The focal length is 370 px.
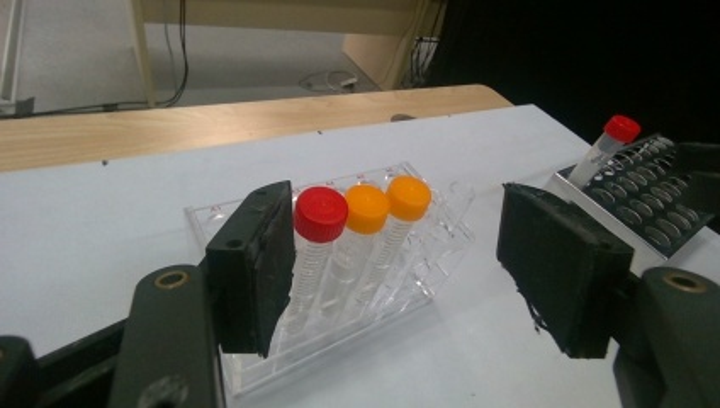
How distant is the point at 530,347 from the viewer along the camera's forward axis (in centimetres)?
27.1

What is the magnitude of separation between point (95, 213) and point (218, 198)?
0.084 metres

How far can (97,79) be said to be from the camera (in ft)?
5.032

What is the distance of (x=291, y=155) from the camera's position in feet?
1.192

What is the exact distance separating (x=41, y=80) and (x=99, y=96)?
220mm

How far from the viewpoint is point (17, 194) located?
10.22 inches

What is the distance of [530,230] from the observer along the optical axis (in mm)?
89

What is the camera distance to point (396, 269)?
205mm

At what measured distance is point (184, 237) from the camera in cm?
26.8

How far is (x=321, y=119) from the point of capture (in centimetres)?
46.2

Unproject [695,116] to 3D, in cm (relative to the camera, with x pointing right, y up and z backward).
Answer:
(78.7, 20.5, -85.8)

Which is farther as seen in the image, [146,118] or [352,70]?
[352,70]

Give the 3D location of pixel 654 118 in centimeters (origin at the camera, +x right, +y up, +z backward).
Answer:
(74.6, 21.7, -92.4)

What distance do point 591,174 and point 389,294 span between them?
0.197 m

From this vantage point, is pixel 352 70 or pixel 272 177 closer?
pixel 272 177

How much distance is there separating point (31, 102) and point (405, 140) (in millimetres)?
1563

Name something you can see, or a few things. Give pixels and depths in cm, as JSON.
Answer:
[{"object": "red-capped tube", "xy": [320, 213], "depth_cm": 13.9}]

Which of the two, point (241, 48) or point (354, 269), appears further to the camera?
point (241, 48)
